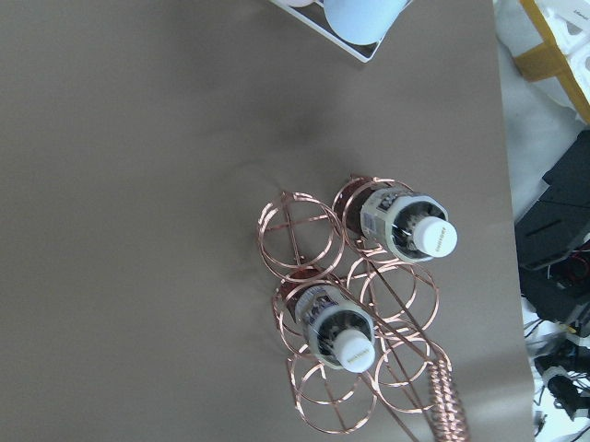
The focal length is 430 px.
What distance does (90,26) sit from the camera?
1.493 feet

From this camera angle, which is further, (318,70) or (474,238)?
(474,238)

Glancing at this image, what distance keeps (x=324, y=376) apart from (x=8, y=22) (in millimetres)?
542

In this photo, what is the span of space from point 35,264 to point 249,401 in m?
0.312

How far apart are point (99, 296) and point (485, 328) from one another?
489 millimetres

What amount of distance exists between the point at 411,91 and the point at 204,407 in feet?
1.539

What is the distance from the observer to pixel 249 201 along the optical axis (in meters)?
0.505

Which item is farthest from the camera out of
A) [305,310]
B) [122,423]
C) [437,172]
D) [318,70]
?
[122,423]

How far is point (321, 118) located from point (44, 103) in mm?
305

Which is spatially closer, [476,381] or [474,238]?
[474,238]

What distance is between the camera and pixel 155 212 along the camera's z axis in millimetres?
501

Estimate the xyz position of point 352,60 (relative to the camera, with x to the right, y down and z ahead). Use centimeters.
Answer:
(6.4, -18.2, 47.8)

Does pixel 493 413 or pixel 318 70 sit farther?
pixel 493 413

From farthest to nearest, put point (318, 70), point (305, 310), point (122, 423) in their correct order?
point (122, 423)
point (318, 70)
point (305, 310)

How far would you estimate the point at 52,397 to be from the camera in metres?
0.540

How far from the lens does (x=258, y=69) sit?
47.5 centimetres

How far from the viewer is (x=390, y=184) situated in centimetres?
51.0

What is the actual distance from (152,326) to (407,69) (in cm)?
43.0

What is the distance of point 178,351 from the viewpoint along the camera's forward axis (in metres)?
0.539

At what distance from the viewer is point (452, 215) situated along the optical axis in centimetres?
52.4

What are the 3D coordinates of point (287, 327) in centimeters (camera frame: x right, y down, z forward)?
(-1.0, 13.0, 53.5)

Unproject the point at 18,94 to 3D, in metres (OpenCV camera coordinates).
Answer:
(-0.301, -0.141, 0.465)

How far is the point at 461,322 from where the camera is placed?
21.89 inches
